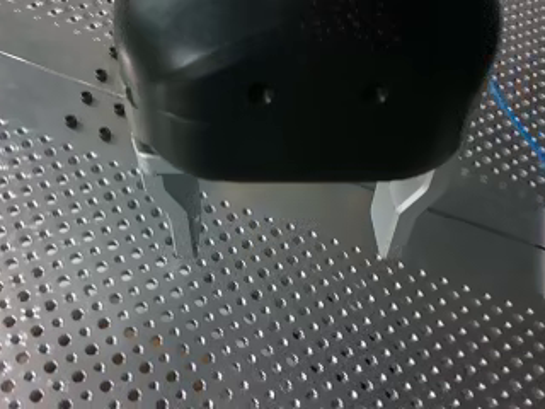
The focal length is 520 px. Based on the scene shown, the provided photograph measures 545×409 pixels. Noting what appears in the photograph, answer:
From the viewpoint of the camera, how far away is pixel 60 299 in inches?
14.55

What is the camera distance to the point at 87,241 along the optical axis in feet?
1.299

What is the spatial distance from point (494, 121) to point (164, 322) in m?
0.404

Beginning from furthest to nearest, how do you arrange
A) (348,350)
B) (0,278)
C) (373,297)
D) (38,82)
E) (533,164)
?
(533,164) → (38,82) → (373,297) → (348,350) → (0,278)

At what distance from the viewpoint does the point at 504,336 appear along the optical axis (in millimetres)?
438

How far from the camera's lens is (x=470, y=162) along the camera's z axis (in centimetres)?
52.7

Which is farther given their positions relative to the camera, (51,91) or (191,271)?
(51,91)

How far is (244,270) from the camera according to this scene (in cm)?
41.4

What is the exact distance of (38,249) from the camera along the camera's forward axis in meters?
0.383

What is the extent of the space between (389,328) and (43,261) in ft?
0.899

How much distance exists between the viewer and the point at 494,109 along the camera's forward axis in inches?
22.49

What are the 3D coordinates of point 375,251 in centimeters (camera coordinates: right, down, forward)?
(8.9, 4.1, 45.1)

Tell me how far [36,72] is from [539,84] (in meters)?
0.536

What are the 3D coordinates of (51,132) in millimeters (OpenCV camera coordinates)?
(-187, -61, 435)

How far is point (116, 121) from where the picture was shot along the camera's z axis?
0.455 metres

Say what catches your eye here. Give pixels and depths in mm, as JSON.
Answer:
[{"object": "perforated table", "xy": [12, 288], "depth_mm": 366}]

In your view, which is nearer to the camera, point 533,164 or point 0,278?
point 0,278
